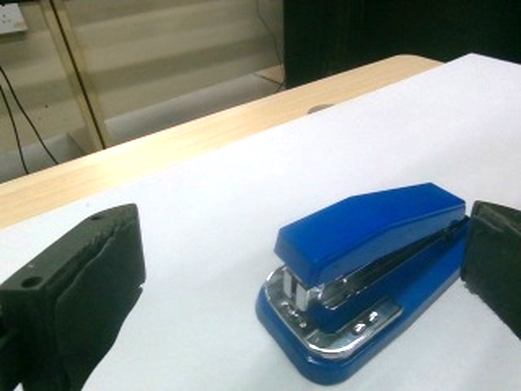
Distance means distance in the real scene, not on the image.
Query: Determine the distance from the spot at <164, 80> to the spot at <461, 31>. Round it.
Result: 102cm.
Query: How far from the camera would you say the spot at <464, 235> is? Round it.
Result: 20cm.
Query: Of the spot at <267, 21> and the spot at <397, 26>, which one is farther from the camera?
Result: The spot at <267, 21>.
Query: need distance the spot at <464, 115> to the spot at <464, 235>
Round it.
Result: 19cm.
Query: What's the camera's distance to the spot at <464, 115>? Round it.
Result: 33cm.
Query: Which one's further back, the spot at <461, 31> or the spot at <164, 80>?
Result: The spot at <164, 80>.
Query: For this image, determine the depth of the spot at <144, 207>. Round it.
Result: 24cm.
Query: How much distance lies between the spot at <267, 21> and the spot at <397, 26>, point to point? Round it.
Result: 67cm.
